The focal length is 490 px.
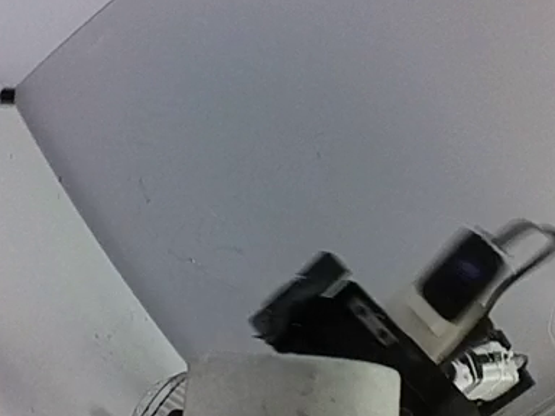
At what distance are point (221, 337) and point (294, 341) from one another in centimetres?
55.2

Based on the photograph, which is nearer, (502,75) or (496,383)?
(496,383)

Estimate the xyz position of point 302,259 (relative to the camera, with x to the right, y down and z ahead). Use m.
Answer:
(0.041, 0.083, 0.797)

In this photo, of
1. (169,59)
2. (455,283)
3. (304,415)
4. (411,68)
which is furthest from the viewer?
(169,59)

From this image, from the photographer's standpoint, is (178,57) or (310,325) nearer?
(310,325)

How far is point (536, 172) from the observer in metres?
0.72

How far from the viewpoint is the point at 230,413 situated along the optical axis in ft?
0.23

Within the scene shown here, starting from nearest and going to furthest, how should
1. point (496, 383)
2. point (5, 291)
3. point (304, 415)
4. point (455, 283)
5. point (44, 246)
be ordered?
point (304, 415), point (455, 283), point (496, 383), point (5, 291), point (44, 246)

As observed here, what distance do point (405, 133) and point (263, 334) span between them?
1.702 ft

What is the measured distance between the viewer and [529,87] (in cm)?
70.1

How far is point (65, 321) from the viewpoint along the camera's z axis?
61.5 cm

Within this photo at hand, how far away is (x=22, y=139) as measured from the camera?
2.472 feet

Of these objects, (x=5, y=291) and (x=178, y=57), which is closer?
(x=5, y=291)

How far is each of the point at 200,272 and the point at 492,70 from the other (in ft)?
1.92

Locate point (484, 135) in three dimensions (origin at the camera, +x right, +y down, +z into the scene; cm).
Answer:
(32.8, -11.3, 72.5)

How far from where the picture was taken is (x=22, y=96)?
81.8 centimetres

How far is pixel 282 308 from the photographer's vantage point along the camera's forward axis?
1.035 feet

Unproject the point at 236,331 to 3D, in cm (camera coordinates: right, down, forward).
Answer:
(-7.2, 21.4, 83.3)

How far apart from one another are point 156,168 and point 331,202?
0.968 feet

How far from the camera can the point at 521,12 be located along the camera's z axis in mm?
681

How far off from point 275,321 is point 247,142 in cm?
50.1

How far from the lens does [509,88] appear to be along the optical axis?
2.318ft

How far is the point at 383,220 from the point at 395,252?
0.06 meters
